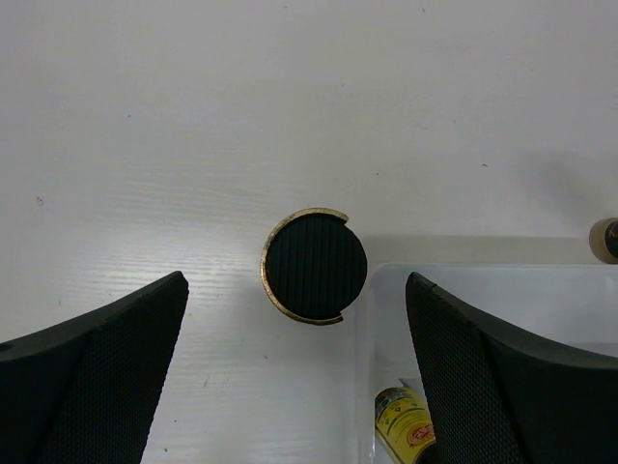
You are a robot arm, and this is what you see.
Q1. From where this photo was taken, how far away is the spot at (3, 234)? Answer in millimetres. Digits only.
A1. 292

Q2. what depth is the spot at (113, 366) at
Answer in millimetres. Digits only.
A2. 93

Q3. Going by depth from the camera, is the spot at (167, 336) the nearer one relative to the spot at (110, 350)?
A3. No.

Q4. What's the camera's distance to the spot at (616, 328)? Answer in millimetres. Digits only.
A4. 321

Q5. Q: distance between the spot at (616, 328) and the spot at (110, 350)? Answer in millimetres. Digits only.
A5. 390

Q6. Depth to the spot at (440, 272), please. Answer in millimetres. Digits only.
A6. 314

